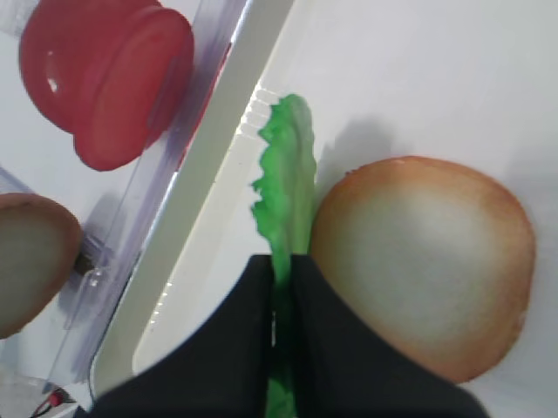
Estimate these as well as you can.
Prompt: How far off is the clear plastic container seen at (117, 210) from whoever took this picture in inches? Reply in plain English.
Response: I'd estimate 10.5 inches.

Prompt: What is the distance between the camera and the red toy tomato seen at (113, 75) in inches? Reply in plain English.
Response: 6.8 inches from the camera.

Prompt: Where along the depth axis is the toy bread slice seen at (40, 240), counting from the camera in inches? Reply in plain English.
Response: 9.4 inches from the camera.

